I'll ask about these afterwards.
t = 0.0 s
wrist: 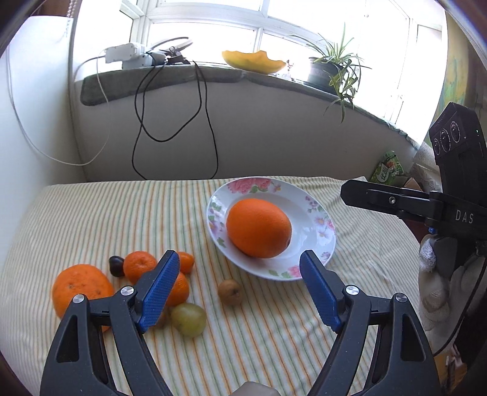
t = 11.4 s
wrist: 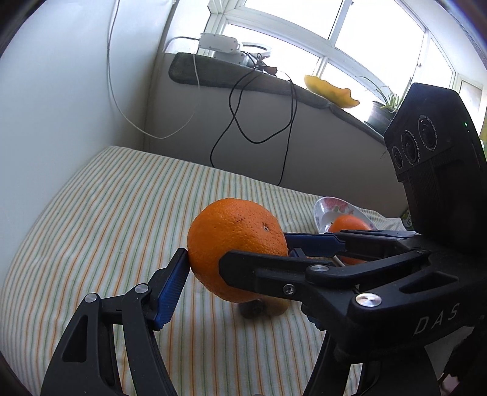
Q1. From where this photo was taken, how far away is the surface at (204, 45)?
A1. around 37.0 cm

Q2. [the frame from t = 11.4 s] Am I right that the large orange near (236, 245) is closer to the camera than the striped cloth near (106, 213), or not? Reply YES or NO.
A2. YES

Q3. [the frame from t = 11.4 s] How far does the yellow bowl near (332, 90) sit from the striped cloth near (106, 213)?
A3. around 57.1 cm

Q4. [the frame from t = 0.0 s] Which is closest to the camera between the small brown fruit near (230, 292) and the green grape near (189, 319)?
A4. the green grape

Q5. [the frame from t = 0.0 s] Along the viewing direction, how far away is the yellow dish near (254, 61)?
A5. around 36.6 cm

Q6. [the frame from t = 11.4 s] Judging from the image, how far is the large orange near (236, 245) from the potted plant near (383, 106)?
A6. around 69.3 cm

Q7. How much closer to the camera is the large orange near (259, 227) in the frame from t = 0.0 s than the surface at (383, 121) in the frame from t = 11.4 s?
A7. 29.2 cm

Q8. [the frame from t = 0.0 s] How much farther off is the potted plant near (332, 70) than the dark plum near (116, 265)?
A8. around 22.7 cm

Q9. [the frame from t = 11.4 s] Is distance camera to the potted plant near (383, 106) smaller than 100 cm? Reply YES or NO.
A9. YES

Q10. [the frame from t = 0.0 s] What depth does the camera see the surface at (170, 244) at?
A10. around 22.1 cm

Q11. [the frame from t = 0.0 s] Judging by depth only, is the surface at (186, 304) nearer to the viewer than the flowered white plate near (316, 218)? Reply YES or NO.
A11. YES

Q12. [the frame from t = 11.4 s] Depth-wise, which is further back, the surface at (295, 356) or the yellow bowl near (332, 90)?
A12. the yellow bowl near (332, 90)

